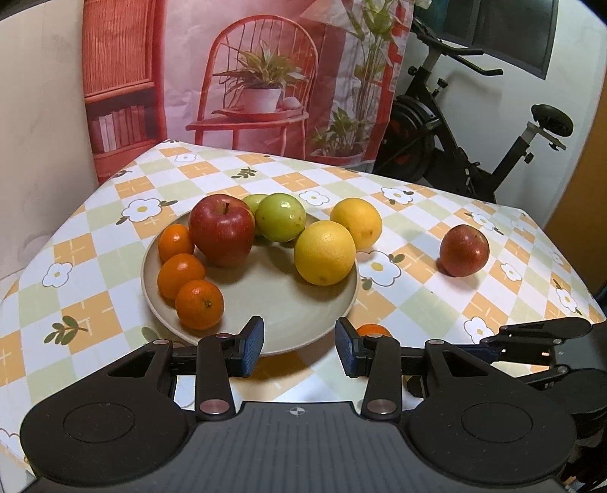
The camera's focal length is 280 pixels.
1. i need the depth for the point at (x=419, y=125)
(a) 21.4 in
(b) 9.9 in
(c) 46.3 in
c
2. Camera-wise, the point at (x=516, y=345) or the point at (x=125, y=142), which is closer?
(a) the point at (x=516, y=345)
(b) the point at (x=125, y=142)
a
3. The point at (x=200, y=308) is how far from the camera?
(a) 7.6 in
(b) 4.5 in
a
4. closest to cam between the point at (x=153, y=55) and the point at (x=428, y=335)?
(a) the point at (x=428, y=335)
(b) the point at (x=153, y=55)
a
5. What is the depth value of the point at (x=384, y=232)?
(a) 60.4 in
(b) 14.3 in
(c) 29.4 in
b
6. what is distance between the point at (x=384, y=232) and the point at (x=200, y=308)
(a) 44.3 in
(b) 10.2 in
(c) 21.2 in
b
